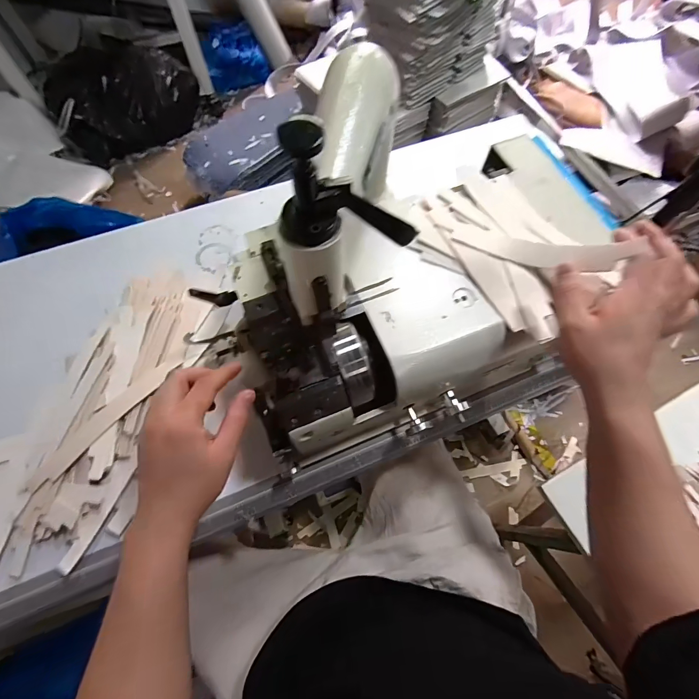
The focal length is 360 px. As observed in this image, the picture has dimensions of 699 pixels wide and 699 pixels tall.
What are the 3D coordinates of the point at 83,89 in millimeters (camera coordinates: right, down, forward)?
(-1064, -1039, 1429)

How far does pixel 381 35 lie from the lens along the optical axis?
1.004 metres

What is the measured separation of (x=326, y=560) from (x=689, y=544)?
0.427 m

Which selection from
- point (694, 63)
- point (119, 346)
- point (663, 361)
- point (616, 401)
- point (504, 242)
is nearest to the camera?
point (616, 401)

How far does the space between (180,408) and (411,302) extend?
26.4cm

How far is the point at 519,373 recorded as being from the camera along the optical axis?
1.699 ft

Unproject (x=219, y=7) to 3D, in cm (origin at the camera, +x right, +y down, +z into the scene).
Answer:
(-62.5, -164.1, 171.8)

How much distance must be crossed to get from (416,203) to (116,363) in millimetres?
450

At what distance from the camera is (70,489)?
432 mm

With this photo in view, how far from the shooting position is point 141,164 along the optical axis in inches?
65.54

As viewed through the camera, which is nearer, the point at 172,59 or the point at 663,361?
the point at 663,361

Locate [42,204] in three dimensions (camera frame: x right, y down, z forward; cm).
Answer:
(-103.8, -48.9, 121.0)

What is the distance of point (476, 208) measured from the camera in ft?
1.465

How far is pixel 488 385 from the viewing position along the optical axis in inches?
19.52

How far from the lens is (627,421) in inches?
12.22

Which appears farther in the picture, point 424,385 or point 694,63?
point 694,63

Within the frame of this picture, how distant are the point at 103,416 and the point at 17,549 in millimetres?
174

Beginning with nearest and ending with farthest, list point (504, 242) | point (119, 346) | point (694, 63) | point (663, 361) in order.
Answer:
point (504, 242) → point (119, 346) → point (663, 361) → point (694, 63)

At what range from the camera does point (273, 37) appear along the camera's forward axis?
1790 mm

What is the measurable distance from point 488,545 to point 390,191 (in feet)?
1.661

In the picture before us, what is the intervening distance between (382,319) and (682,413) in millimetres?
717

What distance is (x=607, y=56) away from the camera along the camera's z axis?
1.497m

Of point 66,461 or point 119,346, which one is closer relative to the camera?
point 66,461
